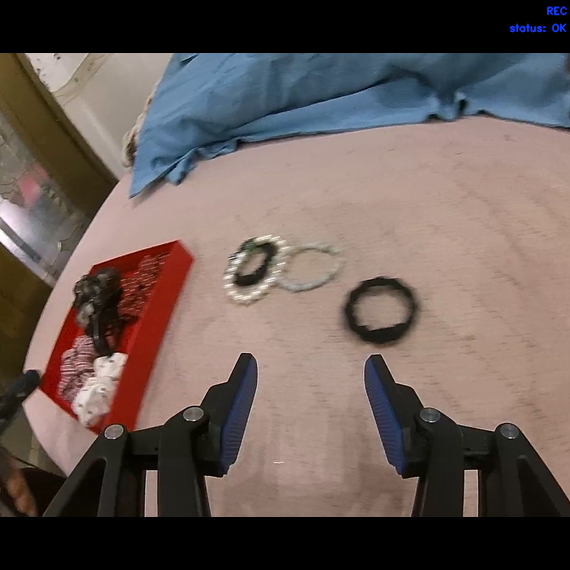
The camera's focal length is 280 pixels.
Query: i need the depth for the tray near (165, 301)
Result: around 28.6 cm
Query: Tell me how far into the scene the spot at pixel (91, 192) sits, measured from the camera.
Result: around 99.3 cm
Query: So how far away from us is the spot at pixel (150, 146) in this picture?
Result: around 57.8 cm
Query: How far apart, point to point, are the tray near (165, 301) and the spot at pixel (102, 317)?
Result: around 9.7 cm
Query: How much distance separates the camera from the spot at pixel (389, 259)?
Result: around 22.3 cm
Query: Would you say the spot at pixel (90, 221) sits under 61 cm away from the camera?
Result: no
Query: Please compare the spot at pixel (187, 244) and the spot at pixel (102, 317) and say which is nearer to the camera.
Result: the spot at pixel (102, 317)
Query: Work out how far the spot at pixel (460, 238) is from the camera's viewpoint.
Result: around 20.2 cm
